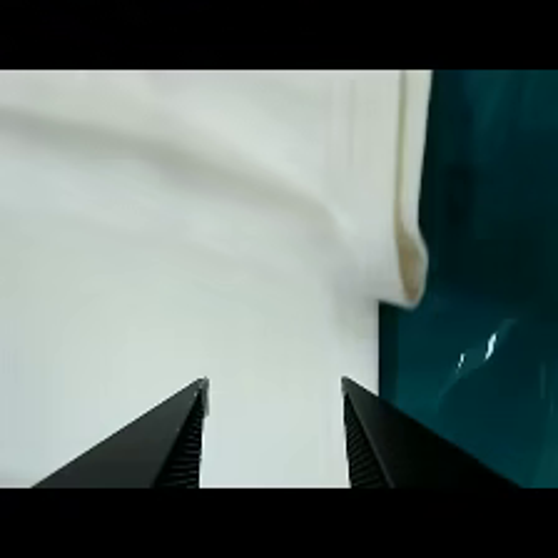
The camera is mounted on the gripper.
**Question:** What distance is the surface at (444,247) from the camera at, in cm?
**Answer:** Roughly 18.1 centimeters.

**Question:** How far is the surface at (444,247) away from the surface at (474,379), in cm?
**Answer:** Roughly 4.9 centimeters.

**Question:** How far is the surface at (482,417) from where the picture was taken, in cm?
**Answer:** Roughly 20.2 centimeters.

